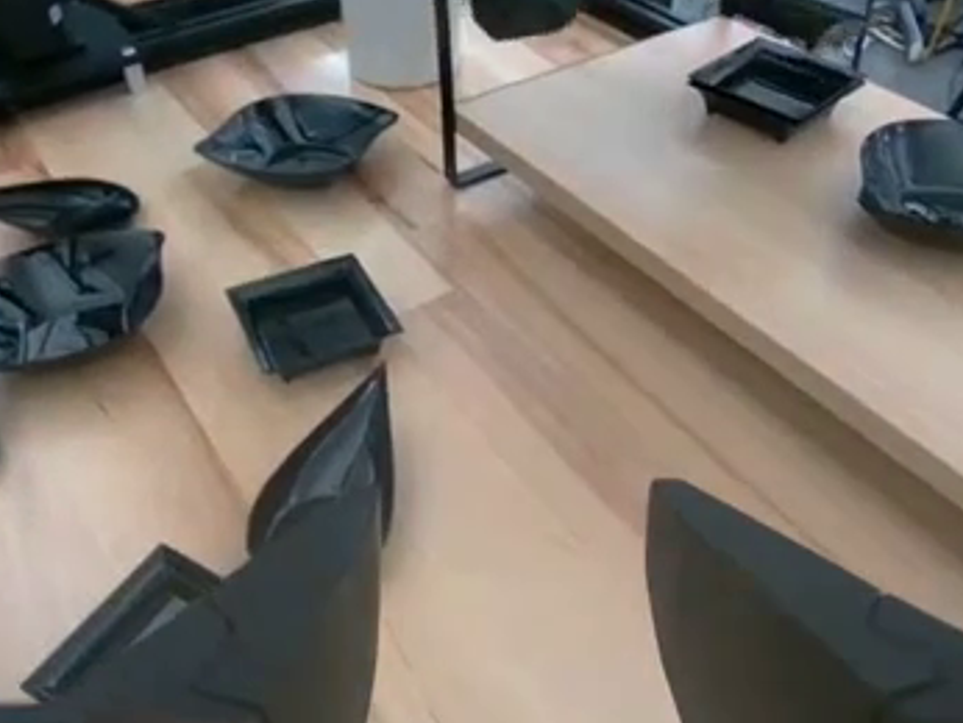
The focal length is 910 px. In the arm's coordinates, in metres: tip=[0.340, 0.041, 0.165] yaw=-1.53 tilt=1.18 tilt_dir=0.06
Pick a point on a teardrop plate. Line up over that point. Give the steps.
Teardrop plate: pixel (346, 454)
Going straight down, the gripper lands: below the image
Error right in the image ≈ -0.052 m
Error up in the image ≈ 0.151 m
Image right, in the arm's axes = (cos(yaw), sin(yaw)) = (cos(-1.53), sin(-1.53)) = (0.041, -0.999)
Image up, in the arm's axes = (-sin(yaw), cos(yaw)) = (0.999, 0.041)
Move = error right * image right + error up * image up = -0.052 * (0.041, -0.999) + 0.151 * (0.999, 0.041) = (0.149, 0.058) m
Goal = tip + move = (0.340, 0.041) + (0.149, 0.058) = (0.489, 0.099) m
Length of the move = sqrt(0.149^2 + 0.058^2) = 0.160 m
Lined up to begin with (within 0.02 m)? 0.160 >= 0.02, so no
